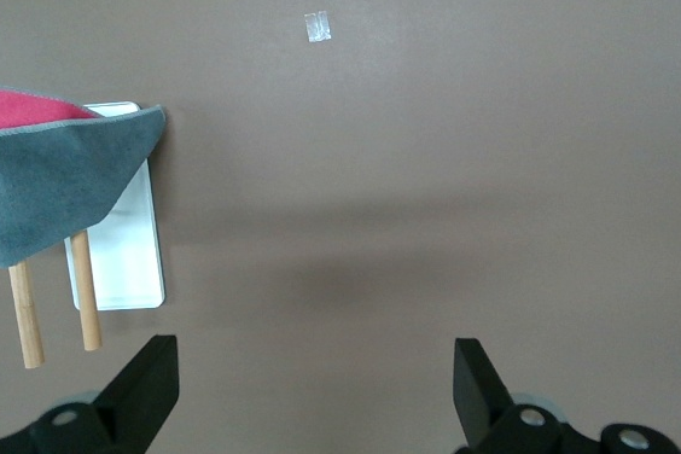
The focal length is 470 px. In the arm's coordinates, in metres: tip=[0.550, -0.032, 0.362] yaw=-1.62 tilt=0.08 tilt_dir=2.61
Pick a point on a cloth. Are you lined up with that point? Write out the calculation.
Cloth: pixel (44, 192)
Going straight down, the gripper lands at: (350, 173)
Error right in the image ~ -0.252 m
Error up in the image ~ 0.013 m (as if seen from straight overhead; perspective puts the point's pixel below the landing spot)
Image right, in the arm's axes = (cos(yaw), sin(yaw)) = (cos(-1.62), sin(-1.62)) = (-0.049, -0.999)
Image up, in the arm's axes = (-sin(yaw), cos(yaw)) = (0.999, -0.049)
Move = error right * image right + error up * image up = -0.252 * (-0.049, -0.999) + 0.013 * (0.999, -0.049) = (0.025, 0.251) m
Goal = tip + move = (0.550, -0.032) + (0.025, 0.251) = (0.575, 0.219) m
Length of the move = sqrt(0.025**2 + 0.251**2) = 0.252 m
Lined up (within 0.02 m)? 0.252 >= 0.02, so no
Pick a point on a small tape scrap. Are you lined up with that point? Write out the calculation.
Small tape scrap: pixel (316, 27)
Going straight down, the gripper lands at: (350, 173)
Error right in the image ~ -0.034 m
Error up in the image ~ 0.161 m
Image right, in the arm's axes = (cos(yaw), sin(yaw)) = (cos(-1.62), sin(-1.62)) = (-0.049, -0.999)
Image up, in the arm's axes = (-sin(yaw), cos(yaw)) = (0.999, -0.049)
Move = error right * image right + error up * image up = -0.034 * (-0.049, -0.999) + 0.161 * (0.999, -0.049) = (0.163, 0.026) m
Goal = tip + move = (0.550, -0.032) + (0.163, 0.026) = (0.713, -0.006) m
Length of the move = sqrt(0.163**2 + 0.026**2) = 0.165 m
Lined up (within 0.02 m)? 0.165 >= 0.02, so no
